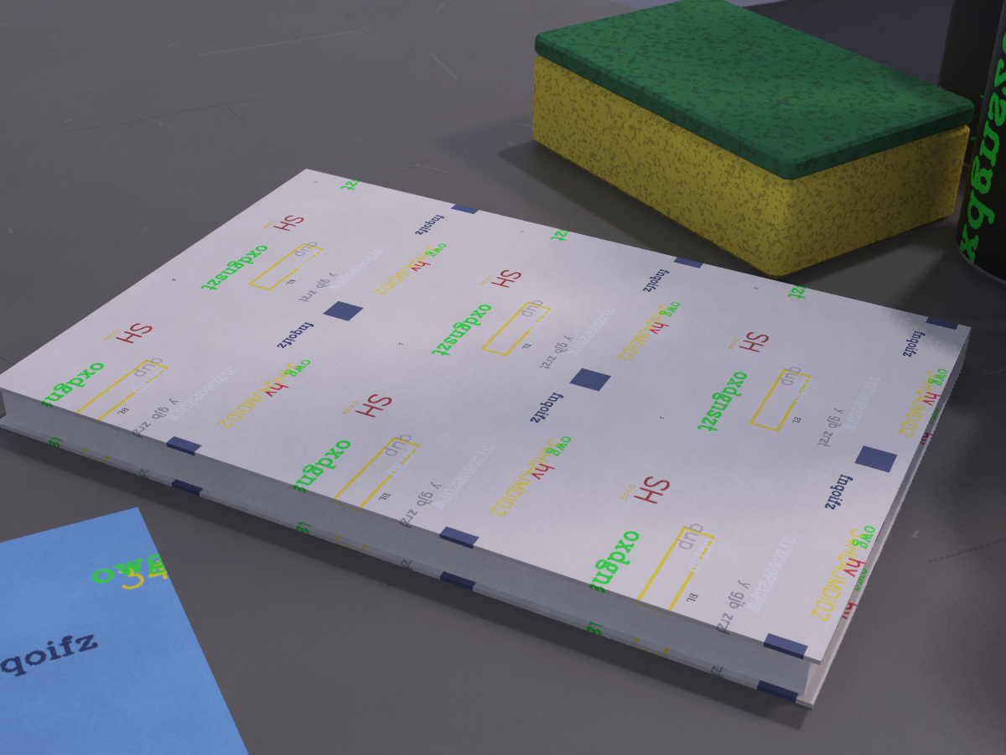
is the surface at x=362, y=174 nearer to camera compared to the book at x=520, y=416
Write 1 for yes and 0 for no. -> 0
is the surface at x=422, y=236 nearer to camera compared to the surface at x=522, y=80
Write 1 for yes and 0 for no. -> 1
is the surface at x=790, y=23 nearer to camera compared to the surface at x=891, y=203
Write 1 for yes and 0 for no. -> 0
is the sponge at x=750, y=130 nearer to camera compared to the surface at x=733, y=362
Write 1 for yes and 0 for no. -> 0
